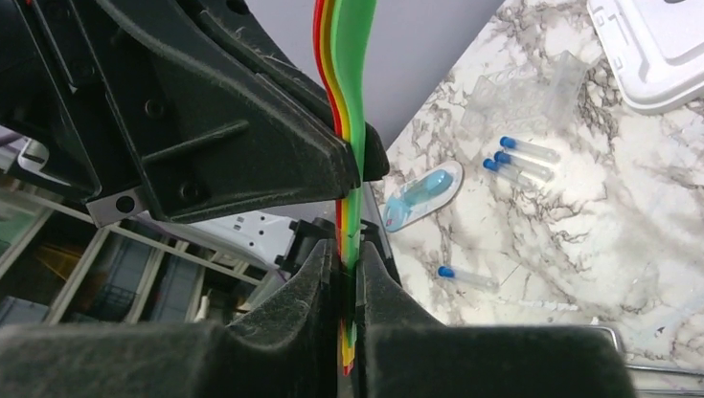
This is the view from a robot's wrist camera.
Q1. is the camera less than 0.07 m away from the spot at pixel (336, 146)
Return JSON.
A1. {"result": false}

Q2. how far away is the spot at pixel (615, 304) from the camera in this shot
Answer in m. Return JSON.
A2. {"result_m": 0.310}

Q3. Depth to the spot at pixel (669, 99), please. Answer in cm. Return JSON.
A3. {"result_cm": 33.0}

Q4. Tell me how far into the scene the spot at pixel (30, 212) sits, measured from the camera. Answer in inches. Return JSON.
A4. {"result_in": 100.2}

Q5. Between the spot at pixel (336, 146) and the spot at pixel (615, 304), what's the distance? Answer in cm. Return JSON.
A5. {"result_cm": 30.8}

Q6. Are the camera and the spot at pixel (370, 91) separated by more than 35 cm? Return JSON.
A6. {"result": true}

